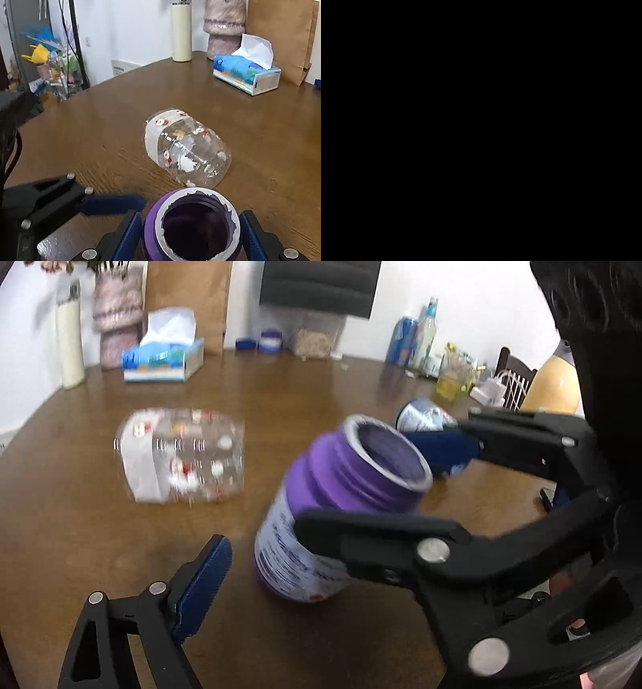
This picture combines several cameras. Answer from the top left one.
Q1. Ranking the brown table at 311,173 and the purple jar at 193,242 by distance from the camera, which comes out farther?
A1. The brown table is further.

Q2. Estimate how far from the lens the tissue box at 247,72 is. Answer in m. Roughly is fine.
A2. Looks like 0.40 m.

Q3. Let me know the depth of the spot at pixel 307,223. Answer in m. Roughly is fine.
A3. Roughly 0.17 m.

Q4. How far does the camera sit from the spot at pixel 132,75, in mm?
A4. 564 mm, roughly.

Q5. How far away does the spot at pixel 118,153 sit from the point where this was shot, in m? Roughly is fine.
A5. The camera is 0.30 m from the spot at pixel 118,153.

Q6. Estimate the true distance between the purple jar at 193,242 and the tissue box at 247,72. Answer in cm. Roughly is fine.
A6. Best guess: 38 cm.

